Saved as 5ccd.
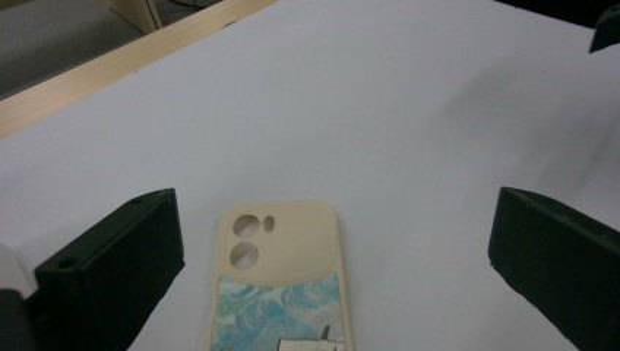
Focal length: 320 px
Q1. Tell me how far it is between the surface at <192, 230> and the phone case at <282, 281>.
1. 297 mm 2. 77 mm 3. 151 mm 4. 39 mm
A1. 2

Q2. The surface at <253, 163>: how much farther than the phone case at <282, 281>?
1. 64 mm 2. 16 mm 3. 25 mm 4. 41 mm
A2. 1

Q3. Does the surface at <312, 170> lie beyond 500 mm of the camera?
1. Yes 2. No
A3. 2

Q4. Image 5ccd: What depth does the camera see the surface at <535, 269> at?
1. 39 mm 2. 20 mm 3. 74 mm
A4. 3

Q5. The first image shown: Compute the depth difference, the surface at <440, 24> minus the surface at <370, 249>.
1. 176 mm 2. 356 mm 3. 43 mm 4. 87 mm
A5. 1

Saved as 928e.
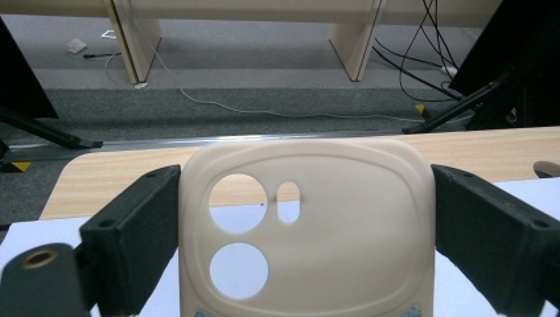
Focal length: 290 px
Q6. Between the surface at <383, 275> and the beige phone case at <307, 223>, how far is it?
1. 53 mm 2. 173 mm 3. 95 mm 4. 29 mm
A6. 4

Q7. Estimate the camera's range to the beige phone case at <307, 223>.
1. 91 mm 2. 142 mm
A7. 1

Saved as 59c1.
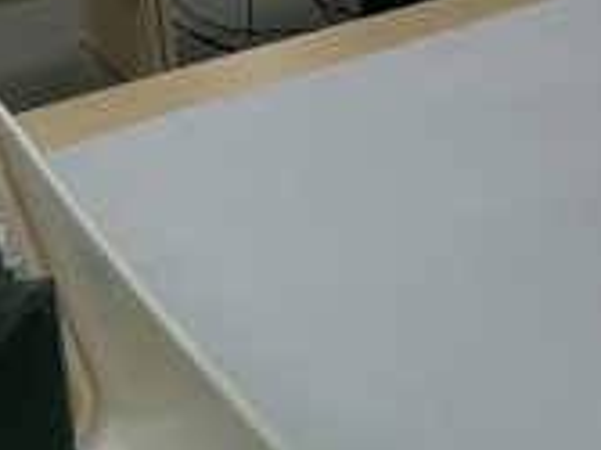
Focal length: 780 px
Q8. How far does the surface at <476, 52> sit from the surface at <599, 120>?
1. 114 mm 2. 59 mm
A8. 1

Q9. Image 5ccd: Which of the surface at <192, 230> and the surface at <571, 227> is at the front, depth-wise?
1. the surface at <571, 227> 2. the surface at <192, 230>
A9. 1

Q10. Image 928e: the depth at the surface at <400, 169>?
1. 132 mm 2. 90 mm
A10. 2

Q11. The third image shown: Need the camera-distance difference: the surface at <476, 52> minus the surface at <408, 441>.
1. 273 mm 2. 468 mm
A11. 1

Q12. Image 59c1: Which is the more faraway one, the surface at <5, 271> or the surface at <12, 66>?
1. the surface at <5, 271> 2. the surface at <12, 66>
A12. 2

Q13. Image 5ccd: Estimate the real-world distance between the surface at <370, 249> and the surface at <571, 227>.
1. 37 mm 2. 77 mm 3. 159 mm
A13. 3

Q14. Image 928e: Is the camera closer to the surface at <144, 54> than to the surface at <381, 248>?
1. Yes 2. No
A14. 2

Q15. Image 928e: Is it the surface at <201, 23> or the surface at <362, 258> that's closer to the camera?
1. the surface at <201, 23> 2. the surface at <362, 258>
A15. 2

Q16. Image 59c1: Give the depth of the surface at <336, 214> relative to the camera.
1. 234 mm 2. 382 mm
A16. 2

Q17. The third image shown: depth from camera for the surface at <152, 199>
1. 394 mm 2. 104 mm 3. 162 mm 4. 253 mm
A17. 1

